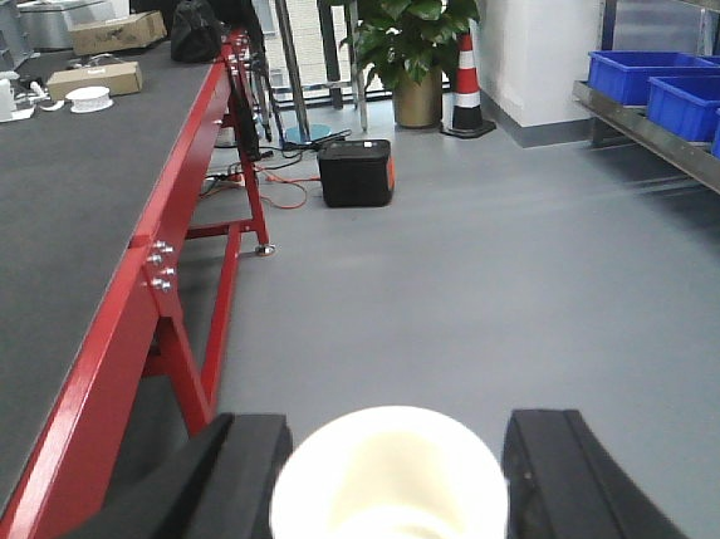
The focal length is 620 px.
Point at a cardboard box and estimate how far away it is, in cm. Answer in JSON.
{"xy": [141, 30], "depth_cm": 207.5}
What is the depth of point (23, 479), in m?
0.56
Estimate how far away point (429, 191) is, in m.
2.78
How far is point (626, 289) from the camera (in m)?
2.08
